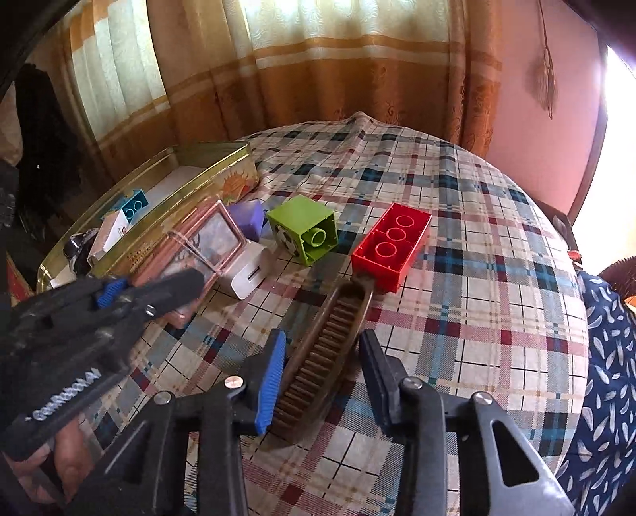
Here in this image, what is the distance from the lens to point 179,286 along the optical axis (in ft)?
0.35

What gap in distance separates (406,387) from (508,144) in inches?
32.58

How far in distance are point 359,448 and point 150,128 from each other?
118.5 centimetres

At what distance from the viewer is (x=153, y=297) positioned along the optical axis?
3.69 inches

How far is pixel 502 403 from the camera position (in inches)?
3.28

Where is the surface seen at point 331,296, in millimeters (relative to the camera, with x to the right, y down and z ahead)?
(6, 13, 136)

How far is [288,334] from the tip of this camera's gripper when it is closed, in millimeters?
23

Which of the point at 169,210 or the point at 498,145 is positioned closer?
the point at 169,210

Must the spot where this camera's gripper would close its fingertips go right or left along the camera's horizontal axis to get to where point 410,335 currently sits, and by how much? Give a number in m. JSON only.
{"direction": "right", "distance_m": 0.048}

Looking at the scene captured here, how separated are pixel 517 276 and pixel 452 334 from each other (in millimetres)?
71

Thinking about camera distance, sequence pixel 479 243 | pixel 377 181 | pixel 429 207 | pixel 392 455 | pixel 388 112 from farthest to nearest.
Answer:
1. pixel 388 112
2. pixel 377 181
3. pixel 429 207
4. pixel 479 243
5. pixel 392 455

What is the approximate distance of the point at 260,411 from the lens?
65 mm

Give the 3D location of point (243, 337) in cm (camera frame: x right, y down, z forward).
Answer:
(-4.7, 3.9, 14.1)

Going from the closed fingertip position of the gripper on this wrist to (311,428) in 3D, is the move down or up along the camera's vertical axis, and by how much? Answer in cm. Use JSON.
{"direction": "down", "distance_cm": 3.9}

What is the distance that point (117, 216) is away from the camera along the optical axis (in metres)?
0.18

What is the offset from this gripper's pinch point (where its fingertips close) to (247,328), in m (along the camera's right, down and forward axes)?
(-0.047, -0.002, 0.016)

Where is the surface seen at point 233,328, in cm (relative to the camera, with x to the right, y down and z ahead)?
(-5.5, 3.5, 14.6)

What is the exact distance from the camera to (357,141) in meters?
0.30

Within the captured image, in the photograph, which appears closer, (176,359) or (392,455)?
(392,455)

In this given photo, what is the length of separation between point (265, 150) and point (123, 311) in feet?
1.06

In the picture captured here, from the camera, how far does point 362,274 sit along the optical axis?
0.14m

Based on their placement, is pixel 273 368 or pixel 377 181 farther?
pixel 377 181

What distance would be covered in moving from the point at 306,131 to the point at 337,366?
1.219 ft

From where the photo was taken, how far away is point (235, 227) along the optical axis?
0.15 metres

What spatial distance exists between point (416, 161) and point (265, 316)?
23.7cm

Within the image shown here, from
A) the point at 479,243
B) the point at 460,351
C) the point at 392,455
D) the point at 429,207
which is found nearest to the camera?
the point at 392,455

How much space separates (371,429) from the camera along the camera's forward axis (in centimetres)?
9.6
